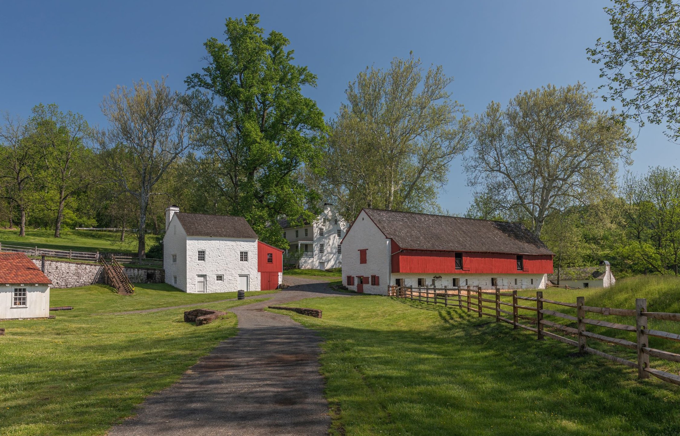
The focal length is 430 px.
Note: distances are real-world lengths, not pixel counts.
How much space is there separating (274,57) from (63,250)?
3503 centimetres

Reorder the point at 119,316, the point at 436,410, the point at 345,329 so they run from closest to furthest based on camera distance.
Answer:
the point at 436,410 → the point at 345,329 → the point at 119,316

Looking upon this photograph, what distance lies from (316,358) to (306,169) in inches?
1635

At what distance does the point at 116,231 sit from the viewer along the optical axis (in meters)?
75.9

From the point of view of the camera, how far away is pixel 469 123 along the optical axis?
50.1m

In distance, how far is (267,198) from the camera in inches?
2014

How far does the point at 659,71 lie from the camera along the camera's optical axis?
17.4 metres

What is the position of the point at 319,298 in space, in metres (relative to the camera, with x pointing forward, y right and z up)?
(35.66, -1.72, -6.63)

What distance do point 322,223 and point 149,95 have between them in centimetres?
2871

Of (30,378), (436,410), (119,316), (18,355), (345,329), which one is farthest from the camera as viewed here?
(119,316)

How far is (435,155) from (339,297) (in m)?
22.3

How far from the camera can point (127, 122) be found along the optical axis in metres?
45.9

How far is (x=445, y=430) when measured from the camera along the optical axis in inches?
276

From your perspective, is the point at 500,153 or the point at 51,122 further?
the point at 51,122

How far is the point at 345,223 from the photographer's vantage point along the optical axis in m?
69.3

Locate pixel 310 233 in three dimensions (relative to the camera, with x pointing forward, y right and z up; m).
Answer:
(66.71, -4.51, -2.31)

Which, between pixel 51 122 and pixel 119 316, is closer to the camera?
pixel 119 316

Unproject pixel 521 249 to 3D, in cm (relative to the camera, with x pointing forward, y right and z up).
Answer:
(4742, 1984, -341)

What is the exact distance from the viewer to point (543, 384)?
30.4 ft

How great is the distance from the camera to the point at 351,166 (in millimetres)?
50126

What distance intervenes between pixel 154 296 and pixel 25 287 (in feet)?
42.2

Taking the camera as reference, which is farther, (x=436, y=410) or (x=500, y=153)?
(x=500, y=153)

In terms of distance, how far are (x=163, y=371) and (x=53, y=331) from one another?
526 inches
